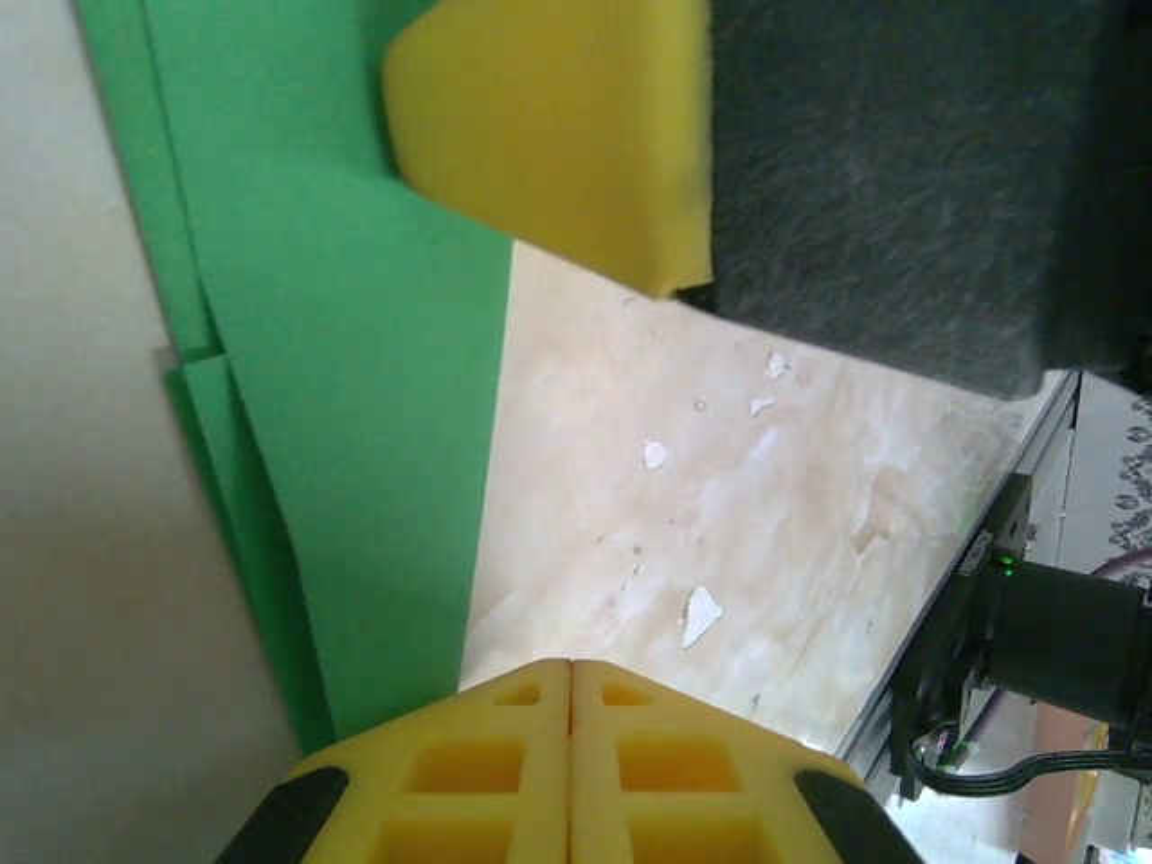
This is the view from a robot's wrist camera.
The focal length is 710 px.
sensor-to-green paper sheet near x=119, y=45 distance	5.9 centimetres.
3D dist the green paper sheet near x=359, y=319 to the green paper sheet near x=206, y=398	1.9 centimetres.
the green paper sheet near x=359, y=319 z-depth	7.9 centimetres.
